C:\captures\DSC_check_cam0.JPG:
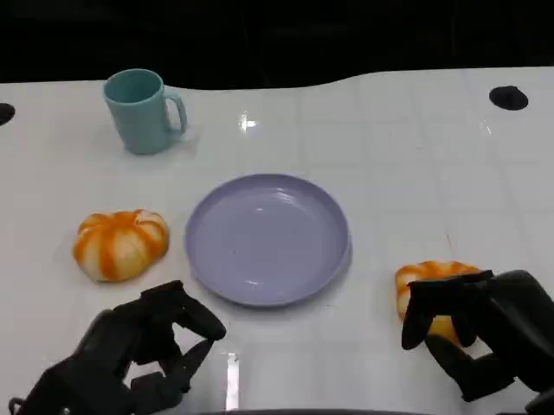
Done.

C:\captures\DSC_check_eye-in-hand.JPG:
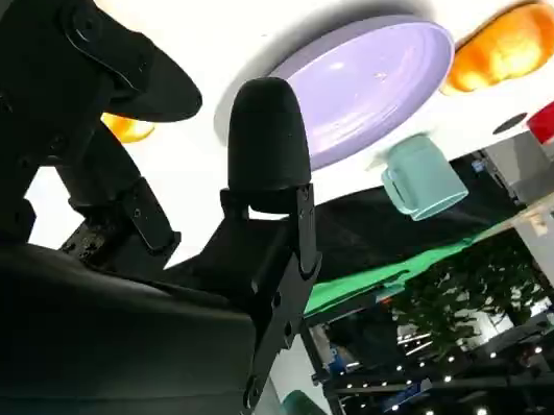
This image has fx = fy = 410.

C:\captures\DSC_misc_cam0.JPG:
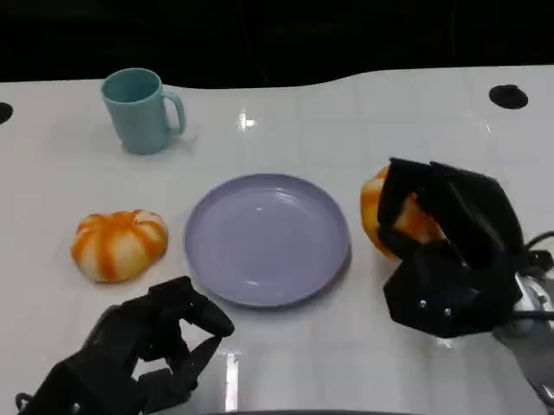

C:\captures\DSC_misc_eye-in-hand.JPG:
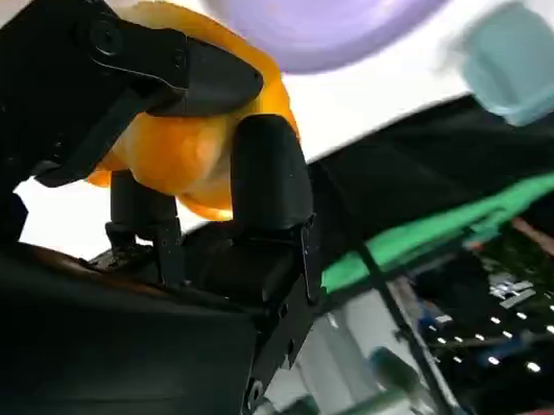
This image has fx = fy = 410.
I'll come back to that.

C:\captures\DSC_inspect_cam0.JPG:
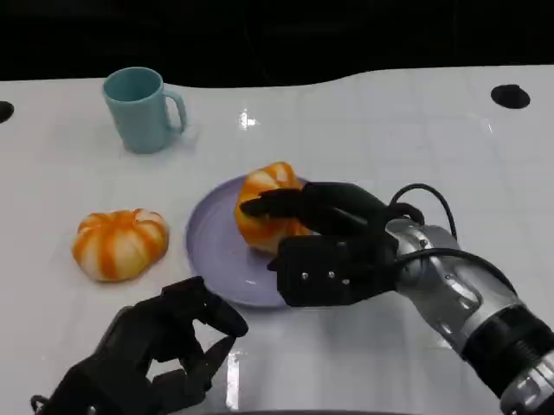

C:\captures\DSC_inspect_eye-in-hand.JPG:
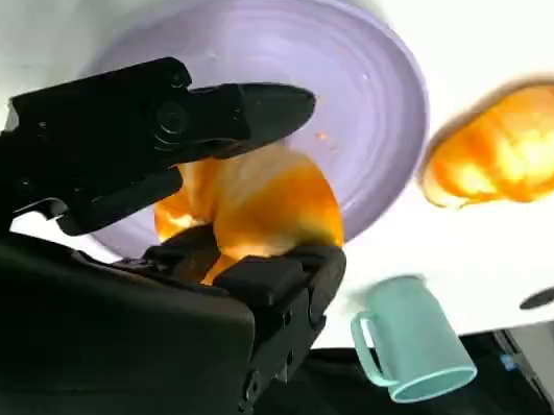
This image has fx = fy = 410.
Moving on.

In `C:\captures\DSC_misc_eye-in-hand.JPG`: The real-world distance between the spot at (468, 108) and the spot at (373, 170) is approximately 0.27 m.
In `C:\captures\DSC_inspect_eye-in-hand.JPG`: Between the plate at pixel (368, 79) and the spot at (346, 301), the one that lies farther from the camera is the spot at (346, 301).
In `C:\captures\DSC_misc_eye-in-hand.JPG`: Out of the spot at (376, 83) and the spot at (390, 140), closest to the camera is the spot at (376, 83).
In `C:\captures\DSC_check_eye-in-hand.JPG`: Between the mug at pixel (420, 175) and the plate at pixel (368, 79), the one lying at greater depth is the mug.
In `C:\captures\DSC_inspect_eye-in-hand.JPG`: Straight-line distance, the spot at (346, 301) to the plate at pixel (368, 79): 0.25 m.
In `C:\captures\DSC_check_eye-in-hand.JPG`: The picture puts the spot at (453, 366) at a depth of 4.49 m.
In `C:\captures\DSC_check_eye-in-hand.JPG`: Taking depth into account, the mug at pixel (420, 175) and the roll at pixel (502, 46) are 0.20 m apart.
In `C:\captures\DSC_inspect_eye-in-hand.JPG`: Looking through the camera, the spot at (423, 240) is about 0.35 m away.
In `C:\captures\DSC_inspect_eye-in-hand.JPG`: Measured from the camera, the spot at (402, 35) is 0.21 m away.
